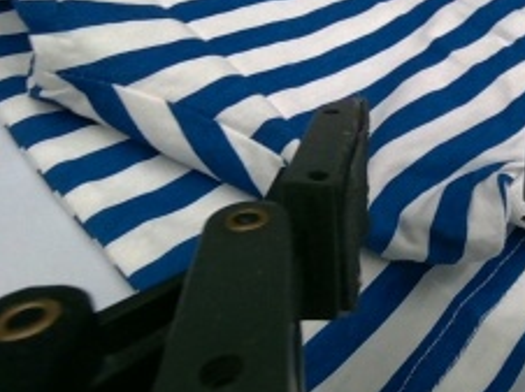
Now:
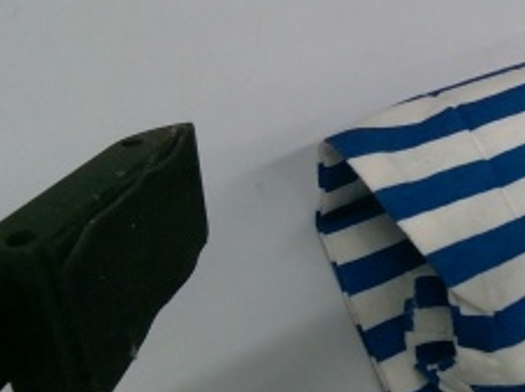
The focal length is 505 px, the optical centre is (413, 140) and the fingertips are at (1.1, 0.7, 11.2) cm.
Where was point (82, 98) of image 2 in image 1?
out of view
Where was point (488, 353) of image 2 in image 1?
[59, 33]
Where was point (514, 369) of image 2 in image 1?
[90, 46]
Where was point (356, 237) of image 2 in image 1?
out of view
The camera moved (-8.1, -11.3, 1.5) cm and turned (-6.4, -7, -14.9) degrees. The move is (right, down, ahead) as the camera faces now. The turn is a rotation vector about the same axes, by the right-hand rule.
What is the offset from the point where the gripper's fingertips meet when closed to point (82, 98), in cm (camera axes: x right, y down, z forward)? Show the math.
Same point in image 1: out of view, so can't triangulate
Estimated depth ~ 15.3 cm
Right of the camera = (x - centre x) * depth / focal length = (82 - 413) * 15.3 / 505 = -10.0 cm
Down from the camera = (y - centre y) * depth / focal length = (98 - 140) * 15.3 / 505 = -1.3 cm
From the fingertips = (right, down, depth) - fingertips = (-10.0, -1.3, 15.3) - (1.1, 0.7, 11.2) = (-11.1, -2.0, 4.1) cm
Would the fingertips close on that exact spot? no
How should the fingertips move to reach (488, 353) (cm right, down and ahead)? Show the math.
Same point in image 1: (59, 33)
Lens distortion: small
Corrected for the turn = (59, 33) rotated by (6.4, 7, 14.9) degrees = (176, -95)
Disparity in y = -95 - 353 = -448 px
Pixels from centre = -95 - 140 = -235 px
Depth = (focal length * move down - pixels from centre * move ahead) / disparity = (505 * (-11.3) - (-235) * 1.5) / (-448) = (-5706.5 - (-352.5)) / (-448) = -5354 / (-448) = 12.0 cm
Right of the camera = (x - centre x) * depth / focal length = (488 - 413) * 12.0 / 505 = 1.8 cm
Down from the camera = (y - centre y) * depth / focal length = (353 - 140) * 12.0 / 505 = 5.1 cm
From the fingertips = (right, down, depth) - fingertips = (1.8, 5.1, 12.0) - (1.1, 0.7, 11.2) = (0.7, 4.4, 0.8) cm
Would the fingertips close on that exact spot? no
